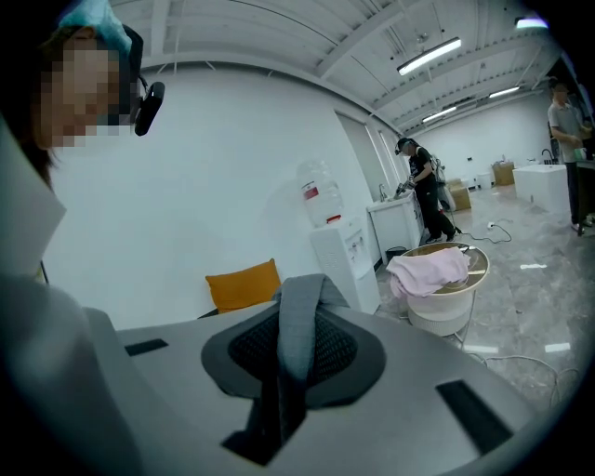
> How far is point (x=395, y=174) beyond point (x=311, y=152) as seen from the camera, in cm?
164.1cm.
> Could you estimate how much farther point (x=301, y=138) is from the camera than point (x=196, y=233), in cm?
52.2cm.
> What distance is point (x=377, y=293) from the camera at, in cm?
104.6cm.
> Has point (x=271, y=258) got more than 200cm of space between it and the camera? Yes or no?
No.
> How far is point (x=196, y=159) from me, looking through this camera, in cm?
71.8cm.
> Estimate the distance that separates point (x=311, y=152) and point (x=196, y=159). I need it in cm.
99.5cm.
